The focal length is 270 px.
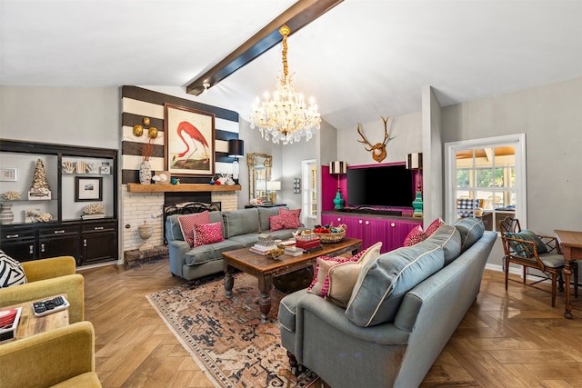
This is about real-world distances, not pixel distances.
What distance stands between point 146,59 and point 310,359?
4.07 m

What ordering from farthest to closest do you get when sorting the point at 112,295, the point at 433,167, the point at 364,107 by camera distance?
the point at 364,107, the point at 433,167, the point at 112,295

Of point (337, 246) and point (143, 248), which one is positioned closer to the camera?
point (337, 246)

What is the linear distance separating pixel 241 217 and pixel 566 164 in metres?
4.59

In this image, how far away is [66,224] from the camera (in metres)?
4.19

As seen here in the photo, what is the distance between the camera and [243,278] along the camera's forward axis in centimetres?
371

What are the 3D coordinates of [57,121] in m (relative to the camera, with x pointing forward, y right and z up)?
(4.20, -3.69, 1.15)

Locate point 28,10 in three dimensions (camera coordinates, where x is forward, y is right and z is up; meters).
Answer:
(2.15, -2.13, 1.49)

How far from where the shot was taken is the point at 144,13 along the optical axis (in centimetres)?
251

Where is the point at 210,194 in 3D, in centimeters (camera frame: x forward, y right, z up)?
(589, -178, -2)

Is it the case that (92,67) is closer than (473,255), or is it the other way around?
(473,255)

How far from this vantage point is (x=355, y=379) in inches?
57.2

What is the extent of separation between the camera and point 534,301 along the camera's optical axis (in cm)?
294

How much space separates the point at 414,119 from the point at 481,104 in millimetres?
1016

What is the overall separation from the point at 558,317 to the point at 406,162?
9.51 ft

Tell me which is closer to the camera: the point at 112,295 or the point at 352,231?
the point at 112,295

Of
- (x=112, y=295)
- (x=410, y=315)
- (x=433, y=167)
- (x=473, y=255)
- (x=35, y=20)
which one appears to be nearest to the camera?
(x=410, y=315)

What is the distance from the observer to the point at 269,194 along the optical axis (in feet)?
23.9

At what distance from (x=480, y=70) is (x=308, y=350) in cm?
393

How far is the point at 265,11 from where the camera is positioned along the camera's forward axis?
3033 millimetres

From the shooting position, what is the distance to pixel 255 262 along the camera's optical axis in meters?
2.76

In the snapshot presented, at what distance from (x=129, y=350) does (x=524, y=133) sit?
524 centimetres

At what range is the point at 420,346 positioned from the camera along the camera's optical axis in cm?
143
